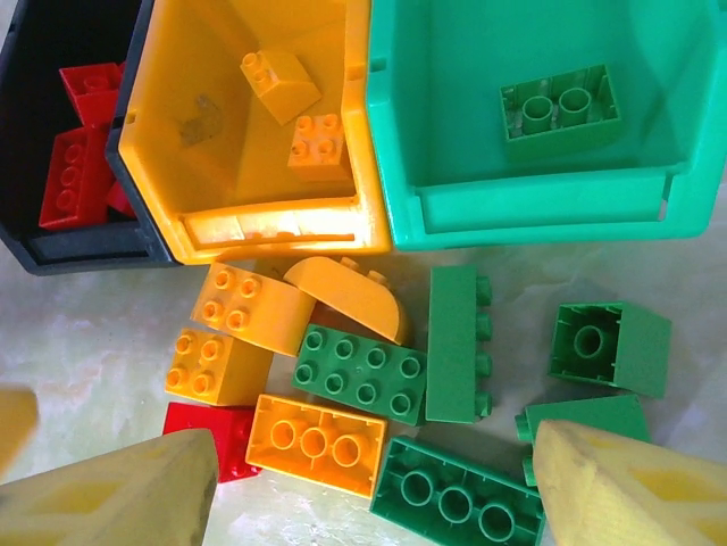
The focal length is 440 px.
> Which object, the long green brick at pixel x=460, y=327 or the orange-yellow bin, has more distance to the camera?
the orange-yellow bin
> Would a ruler show the long green brick at pixel x=460, y=327 as wider than 1 cm?
yep
> What would the long green brick at pixel x=460, y=327 measure tip to tip?
6.3 cm
> what's the real distance the orange-yellow bin at pixel x=206, y=150 to the long green brick at pixel x=460, y=327
17.2 cm
